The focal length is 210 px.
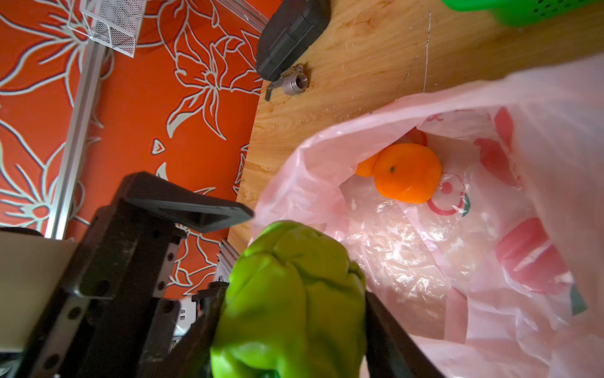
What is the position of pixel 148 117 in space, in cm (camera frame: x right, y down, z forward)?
(-43.3, -18.5, 62.1)

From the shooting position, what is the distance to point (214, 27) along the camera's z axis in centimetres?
68.8

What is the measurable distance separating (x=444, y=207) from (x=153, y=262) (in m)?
0.300

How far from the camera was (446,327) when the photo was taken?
0.229 m

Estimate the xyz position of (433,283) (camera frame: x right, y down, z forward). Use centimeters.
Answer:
(16.2, 10.8, 24.9)

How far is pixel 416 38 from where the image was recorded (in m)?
0.318

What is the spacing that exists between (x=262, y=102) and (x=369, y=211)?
545mm

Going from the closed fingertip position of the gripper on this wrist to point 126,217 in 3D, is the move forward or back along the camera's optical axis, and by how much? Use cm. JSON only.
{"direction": "forward", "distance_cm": 5.1}

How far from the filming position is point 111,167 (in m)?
0.587

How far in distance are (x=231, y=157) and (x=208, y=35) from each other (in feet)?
1.222

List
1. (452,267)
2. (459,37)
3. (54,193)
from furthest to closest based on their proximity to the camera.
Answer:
(54,193)
(459,37)
(452,267)

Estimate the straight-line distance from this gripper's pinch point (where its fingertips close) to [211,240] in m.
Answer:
0.772

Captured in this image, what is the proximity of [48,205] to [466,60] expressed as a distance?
886 mm

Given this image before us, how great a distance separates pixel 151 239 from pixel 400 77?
1.227 ft

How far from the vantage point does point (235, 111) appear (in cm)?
76.3

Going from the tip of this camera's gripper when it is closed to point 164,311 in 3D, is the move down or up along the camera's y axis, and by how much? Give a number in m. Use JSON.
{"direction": "down", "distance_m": 0.034}

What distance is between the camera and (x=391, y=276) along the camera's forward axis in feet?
0.944

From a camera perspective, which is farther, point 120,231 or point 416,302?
point 416,302

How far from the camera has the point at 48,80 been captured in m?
0.500

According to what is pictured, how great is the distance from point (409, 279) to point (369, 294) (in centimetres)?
22.1

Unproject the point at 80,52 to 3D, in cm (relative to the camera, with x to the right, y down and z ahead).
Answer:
(-53.6, -30.7, 52.4)

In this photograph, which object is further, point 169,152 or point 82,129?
point 169,152

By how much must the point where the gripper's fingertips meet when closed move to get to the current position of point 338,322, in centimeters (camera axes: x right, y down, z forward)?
(1.5, -0.4, -1.9)

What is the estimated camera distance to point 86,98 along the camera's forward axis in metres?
0.525

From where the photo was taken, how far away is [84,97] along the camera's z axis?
0.522 meters

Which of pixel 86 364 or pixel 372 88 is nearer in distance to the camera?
pixel 86 364

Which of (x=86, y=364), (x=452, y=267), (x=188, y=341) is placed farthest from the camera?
(x=452, y=267)
